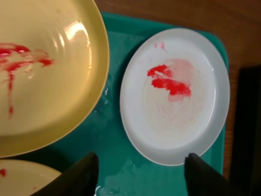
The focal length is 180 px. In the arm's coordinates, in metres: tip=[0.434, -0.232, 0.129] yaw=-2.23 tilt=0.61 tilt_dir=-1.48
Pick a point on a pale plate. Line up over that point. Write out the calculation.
Pale plate: at (174, 95)
Going straight down, the gripper lands at: (91, 120)
Gap right in the picture ≈ 0.116 m
Gap up in the picture ≈ 0.029 m
Picture right, in the arm's axes = (cos(yaw), sin(yaw)) = (cos(-2.23), sin(-2.23)) = (-0.612, -0.790)
Picture up, in the arm's axes = (-sin(yaw), cos(yaw)) = (0.790, -0.612)
Move = gap right × picture right + gap up × picture up = 0.116 × (-0.612, -0.790) + 0.029 × (0.790, -0.612) = (-0.048, -0.109) m
Goal = tip + move = (0.434, -0.232) + (-0.048, -0.109) = (0.386, -0.341) m
Distance to move = √((-0.048)² + (-0.109)²) = 0.119 m
Lined up before the move (within 0.02 m)? 0.119 ≥ 0.02, so no
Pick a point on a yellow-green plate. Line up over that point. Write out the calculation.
Yellow-green plate: at (27, 76)
Going straight down, the gripper lands at: (91, 120)
Gap right in the picture ≈ -0.063 m
Gap up in the picture ≈ 0.049 m
Picture right, in the arm's axes = (cos(yaw), sin(yaw)) = (cos(-2.23), sin(-2.23)) = (-0.612, -0.790)
Picture up, in the arm's axes = (-sin(yaw), cos(yaw)) = (0.790, -0.612)
Move = gap right × picture right + gap up × picture up = -0.063 × (-0.612, -0.790) + 0.049 × (0.790, -0.612) = (0.077, 0.020) m
Goal = tip + move = (0.434, -0.232) + (0.077, 0.020) = (0.511, -0.212) m
Distance to move = √(0.077² + 0.020²) = 0.080 m
Lined up before the move (within 0.02 m)? 0.080 ≥ 0.02, so no
